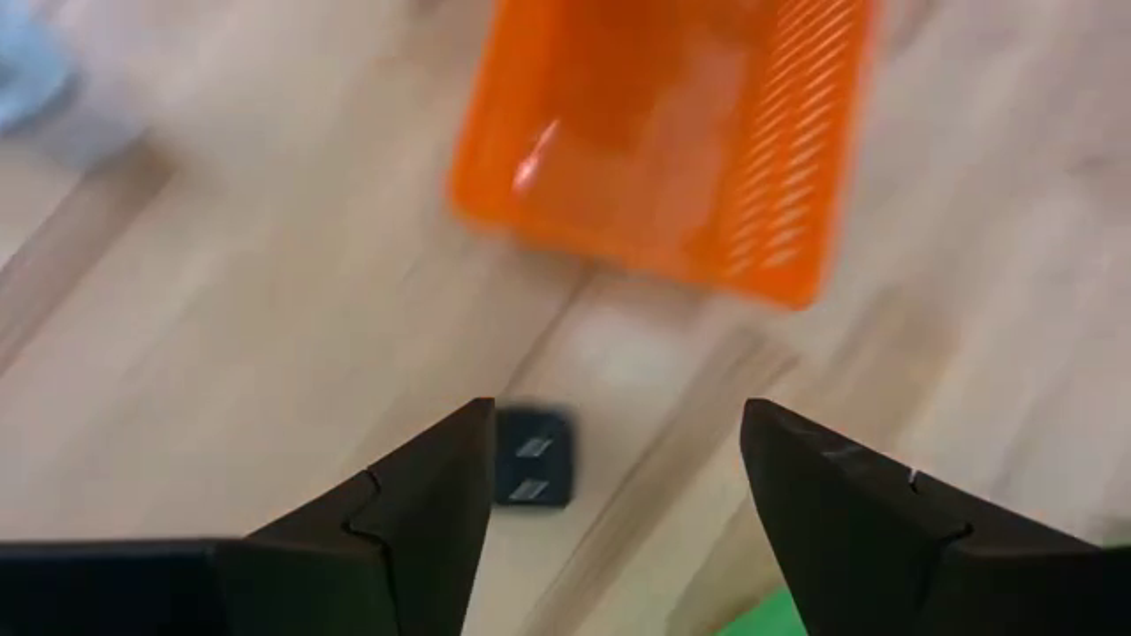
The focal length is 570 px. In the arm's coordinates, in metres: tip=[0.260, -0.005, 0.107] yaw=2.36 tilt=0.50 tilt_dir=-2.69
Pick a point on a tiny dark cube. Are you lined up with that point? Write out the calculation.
Tiny dark cube: at (532, 481)
Spot straight below the gripper: (551, 410)
Offset right in the image ≈ -0.006 m
Offset up in the image ≈ -0.025 m
Image right, in the arm's axes = (cos(yaw), sin(yaw)) = (cos(2.36), sin(2.36)) = (-0.710, 0.704)
Image up, in the arm's axes = (-sin(yaw), cos(yaw)) = (-0.704, -0.710)
Move = offset right × image right + offset up × image up = -0.006 × (-0.710, 0.704) + (-0.025) × (-0.704, -0.710) = (0.022, 0.014) m
Target = tip + move = (0.260, -0.005) + (0.022, 0.014) = (0.282, 0.009) m
Length of the move = √(0.022² + 0.014²) = 0.026 m
Lined up (within 0.02 m)? 0.026 ≥ 0.02, so no
